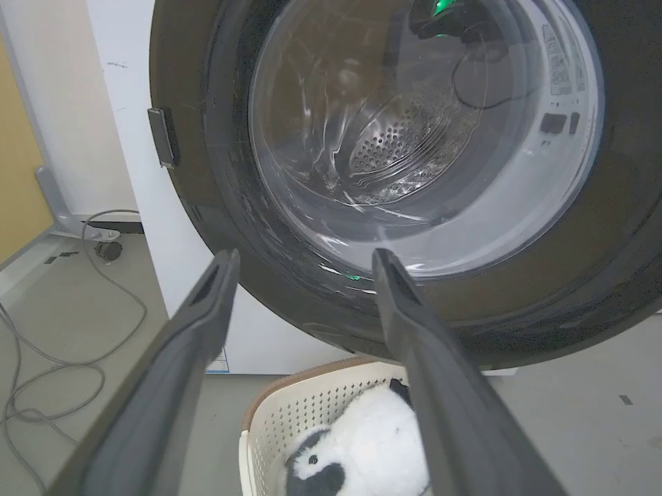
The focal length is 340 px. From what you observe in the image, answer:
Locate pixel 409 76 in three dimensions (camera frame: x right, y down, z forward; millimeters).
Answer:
(91, -201, 392)

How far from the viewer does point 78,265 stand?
3.007 feet

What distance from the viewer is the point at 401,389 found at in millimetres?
496

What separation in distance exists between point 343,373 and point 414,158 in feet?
1.06

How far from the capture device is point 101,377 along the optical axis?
2.068ft

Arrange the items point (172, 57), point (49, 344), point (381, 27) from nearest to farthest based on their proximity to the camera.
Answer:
point (172, 57)
point (381, 27)
point (49, 344)

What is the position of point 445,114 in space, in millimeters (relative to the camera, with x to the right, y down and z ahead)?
(140, -166, 419)

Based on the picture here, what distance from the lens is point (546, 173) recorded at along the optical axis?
419 mm

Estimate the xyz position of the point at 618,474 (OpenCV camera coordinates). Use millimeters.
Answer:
(456, 359, 533)

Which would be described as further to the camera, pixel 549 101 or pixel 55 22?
pixel 55 22

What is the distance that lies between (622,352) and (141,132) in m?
0.99

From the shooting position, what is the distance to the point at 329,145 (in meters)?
0.43

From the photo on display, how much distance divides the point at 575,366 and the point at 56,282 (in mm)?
1261

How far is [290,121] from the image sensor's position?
39.8cm

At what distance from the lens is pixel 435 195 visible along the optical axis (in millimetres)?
465

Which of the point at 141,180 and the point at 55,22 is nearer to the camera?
the point at 141,180

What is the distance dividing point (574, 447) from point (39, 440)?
89.7 centimetres

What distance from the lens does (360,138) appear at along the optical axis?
43.2 cm

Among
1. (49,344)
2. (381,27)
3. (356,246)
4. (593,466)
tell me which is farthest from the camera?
(49,344)

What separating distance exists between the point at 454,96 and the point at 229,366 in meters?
0.55

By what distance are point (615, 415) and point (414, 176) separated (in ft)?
1.95

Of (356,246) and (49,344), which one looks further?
(49,344)

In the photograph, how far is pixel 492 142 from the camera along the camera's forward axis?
16.47 inches
